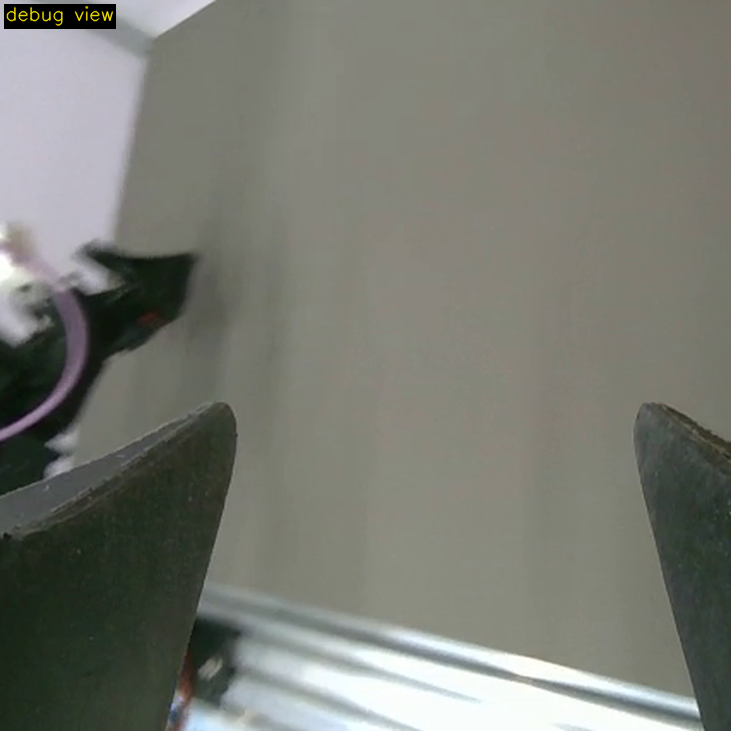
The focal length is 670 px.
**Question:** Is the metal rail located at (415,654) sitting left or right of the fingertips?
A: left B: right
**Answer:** A

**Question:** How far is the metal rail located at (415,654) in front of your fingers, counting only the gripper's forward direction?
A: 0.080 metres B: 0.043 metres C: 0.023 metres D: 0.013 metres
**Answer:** B

